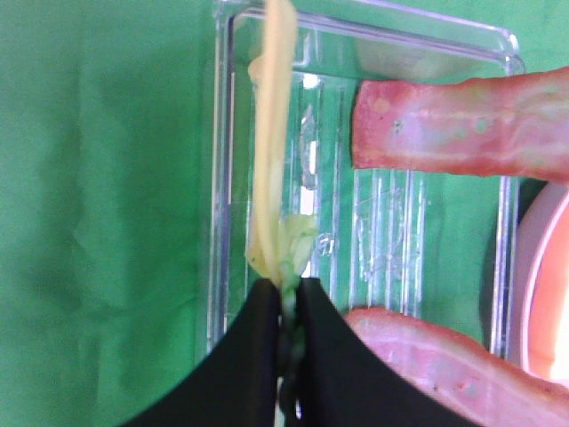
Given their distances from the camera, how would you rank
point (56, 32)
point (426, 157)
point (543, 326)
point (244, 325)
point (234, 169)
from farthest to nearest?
point (543, 326) > point (426, 157) > point (234, 169) > point (56, 32) > point (244, 325)

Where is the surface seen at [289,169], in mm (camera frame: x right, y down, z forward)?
(3, -11, 201)

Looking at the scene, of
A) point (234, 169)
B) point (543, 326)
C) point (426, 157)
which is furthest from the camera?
point (543, 326)

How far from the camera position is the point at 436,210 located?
0.782 ft

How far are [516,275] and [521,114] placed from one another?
0.310ft

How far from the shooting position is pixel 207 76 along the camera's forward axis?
0.184 metres

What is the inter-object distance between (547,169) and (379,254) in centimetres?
8.4

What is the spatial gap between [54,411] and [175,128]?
11.8 cm

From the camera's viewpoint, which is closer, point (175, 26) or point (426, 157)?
point (175, 26)

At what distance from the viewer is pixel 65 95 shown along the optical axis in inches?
6.42

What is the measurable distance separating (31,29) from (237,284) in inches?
4.95

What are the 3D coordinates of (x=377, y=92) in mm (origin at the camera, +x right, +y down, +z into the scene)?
(45, -49, 211)

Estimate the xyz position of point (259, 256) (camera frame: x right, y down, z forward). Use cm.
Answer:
(-0.6, 1.7, 11.7)

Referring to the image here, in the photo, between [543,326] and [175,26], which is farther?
[543,326]

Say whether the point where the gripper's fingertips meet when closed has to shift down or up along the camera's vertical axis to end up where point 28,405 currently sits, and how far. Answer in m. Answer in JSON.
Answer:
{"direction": "down", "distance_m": 0.047}

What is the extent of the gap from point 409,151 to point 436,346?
0.313 ft

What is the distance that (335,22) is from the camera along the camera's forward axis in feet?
0.507

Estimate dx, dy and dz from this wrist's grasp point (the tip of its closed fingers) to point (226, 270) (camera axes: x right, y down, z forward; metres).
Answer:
(-0.025, 0.002, 0.071)

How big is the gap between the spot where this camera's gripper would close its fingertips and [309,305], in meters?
0.024

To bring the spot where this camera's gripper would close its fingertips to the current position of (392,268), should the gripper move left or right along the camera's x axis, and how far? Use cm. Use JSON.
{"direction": "right", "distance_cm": 5.7}

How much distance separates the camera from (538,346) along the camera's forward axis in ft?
0.832

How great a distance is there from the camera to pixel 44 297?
0.538 ft

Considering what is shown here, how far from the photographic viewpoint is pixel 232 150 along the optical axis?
0.188 metres

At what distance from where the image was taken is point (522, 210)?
260 millimetres

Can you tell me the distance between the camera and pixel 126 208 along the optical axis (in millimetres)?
174

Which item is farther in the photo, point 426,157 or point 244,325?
point 426,157

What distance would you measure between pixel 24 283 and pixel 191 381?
0.391 ft
